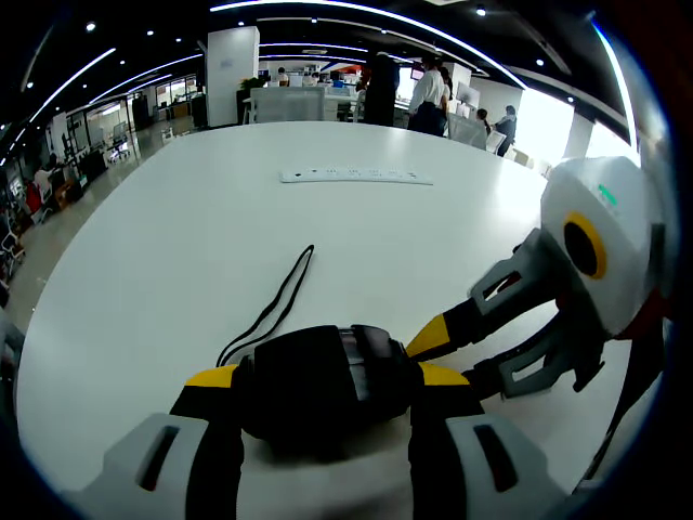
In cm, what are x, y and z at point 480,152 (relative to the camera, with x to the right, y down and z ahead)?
(73.7, -55.4, 88.3)

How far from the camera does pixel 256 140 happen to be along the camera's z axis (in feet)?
1.786

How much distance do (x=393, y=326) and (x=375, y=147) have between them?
517 mm

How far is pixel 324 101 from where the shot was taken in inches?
47.96

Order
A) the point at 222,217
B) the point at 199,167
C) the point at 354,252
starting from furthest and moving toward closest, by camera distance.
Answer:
the point at 199,167
the point at 222,217
the point at 354,252

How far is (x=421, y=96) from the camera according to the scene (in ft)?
5.957

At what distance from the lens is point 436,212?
32.8cm

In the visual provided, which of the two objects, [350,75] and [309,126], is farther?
[350,75]

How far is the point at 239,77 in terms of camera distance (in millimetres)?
3259

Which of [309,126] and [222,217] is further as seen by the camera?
[309,126]

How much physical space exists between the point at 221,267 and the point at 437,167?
0.544 m

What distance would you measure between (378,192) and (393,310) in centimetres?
22.2

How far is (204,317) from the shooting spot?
16.7 cm

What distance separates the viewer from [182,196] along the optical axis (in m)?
0.307

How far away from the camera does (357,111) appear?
2.494m

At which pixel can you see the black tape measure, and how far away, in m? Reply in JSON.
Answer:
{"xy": [315, 363], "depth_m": 0.071}

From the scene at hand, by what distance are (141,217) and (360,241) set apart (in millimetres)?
341

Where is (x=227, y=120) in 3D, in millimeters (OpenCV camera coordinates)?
(-2252, -2982, 3774)
